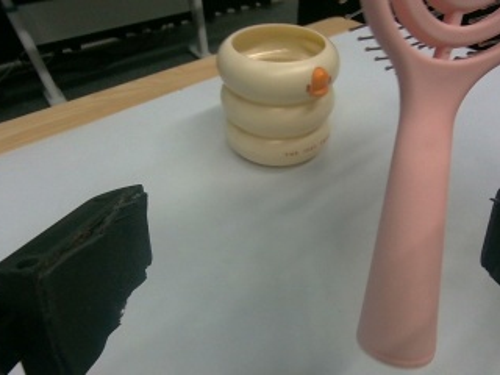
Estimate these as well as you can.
Query: Always grabbing the leftmost remaining item in view, which of the cream ringed cup or the handle gets picked second?
(a) the cream ringed cup
(b) the handle
Result: (b)
Query: Reading the image from left to right, which do you come to first, the handle or the cream ringed cup?
(a) the handle
(b) the cream ringed cup
Result: (b)
Query: Reading the image line by line, starting at the top like a page of text, which of the cream ringed cup or the handle comes later?
(a) the handle
(b) the cream ringed cup
Result: (a)
Query: Advising a photographer using on-camera flash on two matching objects: which risks being overexposed, the handle or the cream ringed cup?
(a) the handle
(b) the cream ringed cup
Result: (a)
Query: Does the cream ringed cup fail to be farther from the camera than the handle?
(a) no
(b) yes
Result: (a)
